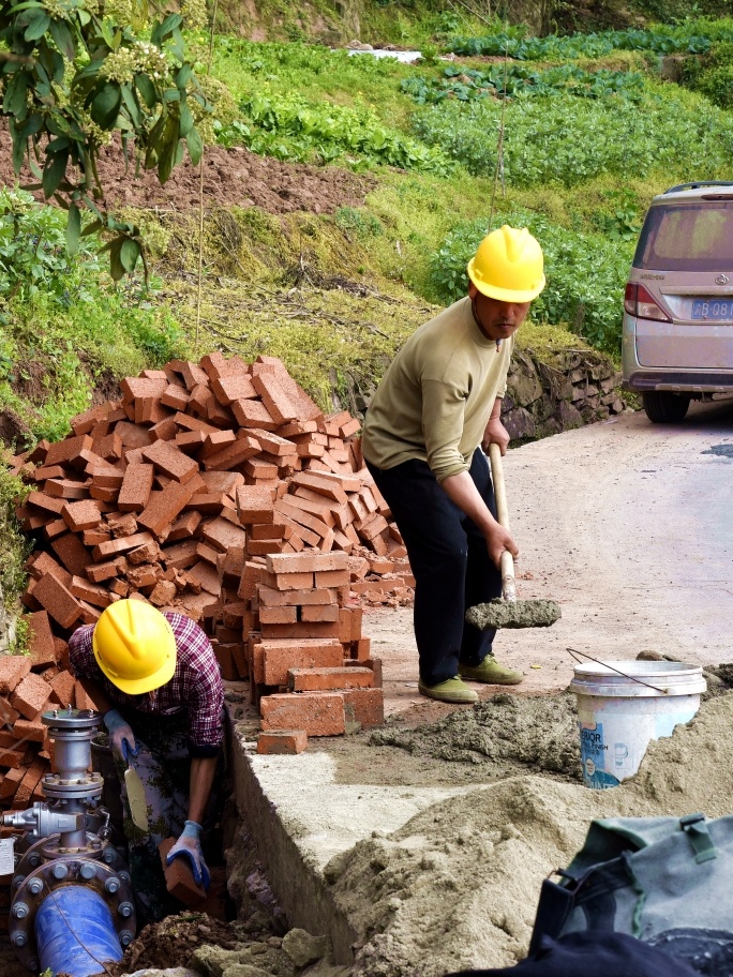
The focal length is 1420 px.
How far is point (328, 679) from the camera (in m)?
5.688
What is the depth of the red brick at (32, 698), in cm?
680.1
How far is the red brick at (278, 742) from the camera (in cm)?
543.0
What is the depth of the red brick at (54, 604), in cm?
807.0
